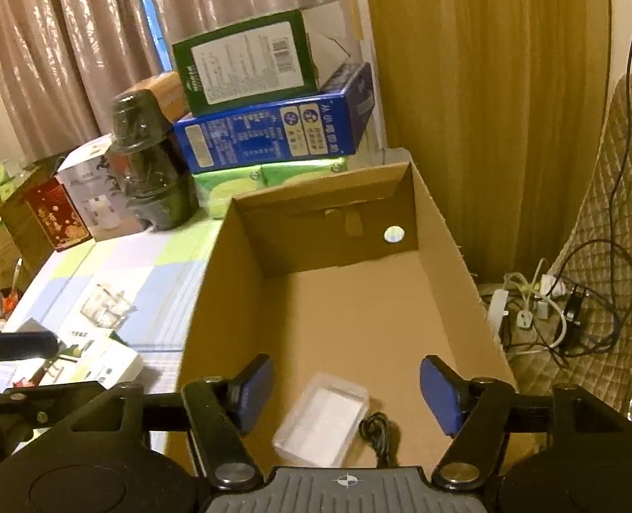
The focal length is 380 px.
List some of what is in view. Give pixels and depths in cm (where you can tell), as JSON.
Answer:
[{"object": "open brown cardboard box", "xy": [343, 306], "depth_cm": 44.6}, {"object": "black coiled cable", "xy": [380, 436]}, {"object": "clear plastic case", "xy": [321, 421]}]

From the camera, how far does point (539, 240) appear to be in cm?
85.7

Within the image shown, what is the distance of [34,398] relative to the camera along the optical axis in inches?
4.56

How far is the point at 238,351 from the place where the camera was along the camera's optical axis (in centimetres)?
36.4

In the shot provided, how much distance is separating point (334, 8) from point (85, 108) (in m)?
1.453

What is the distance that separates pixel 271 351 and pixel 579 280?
673mm

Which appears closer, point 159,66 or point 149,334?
point 149,334

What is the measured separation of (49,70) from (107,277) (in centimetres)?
148.4

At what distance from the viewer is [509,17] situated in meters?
0.542

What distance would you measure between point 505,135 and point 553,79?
0.534 feet

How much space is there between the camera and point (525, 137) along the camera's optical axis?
2.274 ft

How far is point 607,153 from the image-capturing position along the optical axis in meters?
0.560

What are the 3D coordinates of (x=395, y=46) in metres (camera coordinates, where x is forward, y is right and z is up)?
(0.609, 0.135, 0.382)

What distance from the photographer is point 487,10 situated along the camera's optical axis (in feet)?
1.781

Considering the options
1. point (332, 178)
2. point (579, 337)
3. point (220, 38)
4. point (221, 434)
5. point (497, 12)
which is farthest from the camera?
point (579, 337)

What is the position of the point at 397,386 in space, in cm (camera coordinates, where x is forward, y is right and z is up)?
(35.0, 7.7, -12.5)

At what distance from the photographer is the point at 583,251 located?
666 mm

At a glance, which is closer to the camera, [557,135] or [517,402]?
[517,402]
